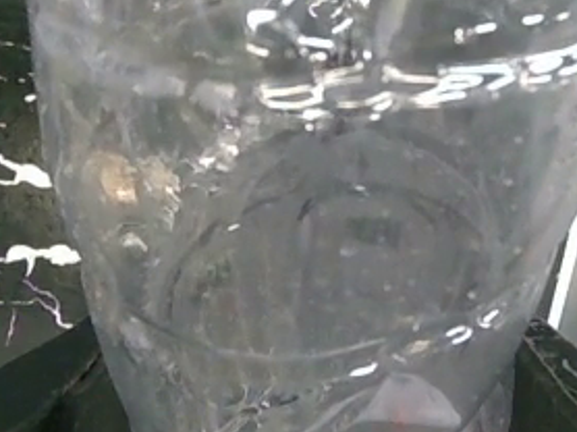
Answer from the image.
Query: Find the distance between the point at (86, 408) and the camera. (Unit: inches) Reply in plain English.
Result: Relative to the camera, the point at (86, 408) sits at a depth of 3.6 in.
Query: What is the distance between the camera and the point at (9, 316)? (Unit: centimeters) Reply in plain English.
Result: From where the picture was taken, the point at (9, 316) is about 34.2 cm away.
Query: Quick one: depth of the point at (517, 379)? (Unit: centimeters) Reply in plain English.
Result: From where the picture was taken, the point at (517, 379) is about 10.3 cm away.
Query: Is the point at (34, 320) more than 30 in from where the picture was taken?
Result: no
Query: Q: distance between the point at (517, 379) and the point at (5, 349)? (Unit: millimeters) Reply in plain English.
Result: The estimated distance from the point at (5, 349) to the point at (517, 379) is 287 mm.
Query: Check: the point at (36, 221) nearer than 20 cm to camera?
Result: no
